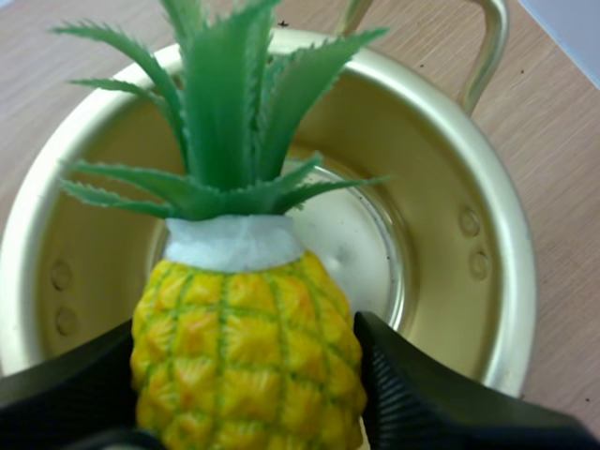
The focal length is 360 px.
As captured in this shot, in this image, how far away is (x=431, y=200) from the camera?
0.472ft

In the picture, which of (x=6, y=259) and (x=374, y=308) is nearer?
(x=6, y=259)

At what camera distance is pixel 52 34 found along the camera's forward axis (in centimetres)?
19.9

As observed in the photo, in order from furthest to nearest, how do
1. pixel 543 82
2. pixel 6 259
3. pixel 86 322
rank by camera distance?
pixel 543 82
pixel 86 322
pixel 6 259

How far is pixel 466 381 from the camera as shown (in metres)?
0.072

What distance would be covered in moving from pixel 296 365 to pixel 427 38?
7.82 inches

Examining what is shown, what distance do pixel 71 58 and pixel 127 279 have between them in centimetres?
13.3

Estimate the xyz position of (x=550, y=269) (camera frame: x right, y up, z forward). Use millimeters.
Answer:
(127, -21, 185)

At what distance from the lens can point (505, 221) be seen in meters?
0.113

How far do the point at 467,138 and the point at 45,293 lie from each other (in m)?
0.143

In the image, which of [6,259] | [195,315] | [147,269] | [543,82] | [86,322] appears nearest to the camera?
[195,315]

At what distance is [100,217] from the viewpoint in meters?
0.134

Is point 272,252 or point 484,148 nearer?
point 272,252

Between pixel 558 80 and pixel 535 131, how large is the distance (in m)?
0.034

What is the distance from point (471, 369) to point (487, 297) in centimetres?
2.4

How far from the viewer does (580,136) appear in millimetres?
196

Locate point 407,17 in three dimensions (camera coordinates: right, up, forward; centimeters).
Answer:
(5.8, 11.9, 20.3)

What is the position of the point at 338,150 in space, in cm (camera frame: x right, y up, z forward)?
(1.6, 3.7, 17.1)

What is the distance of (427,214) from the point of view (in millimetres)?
151

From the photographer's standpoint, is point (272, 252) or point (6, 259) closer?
point (272, 252)

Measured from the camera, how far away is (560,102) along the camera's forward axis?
198 mm

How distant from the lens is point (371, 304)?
0.175m

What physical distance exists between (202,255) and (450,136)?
0.086 metres
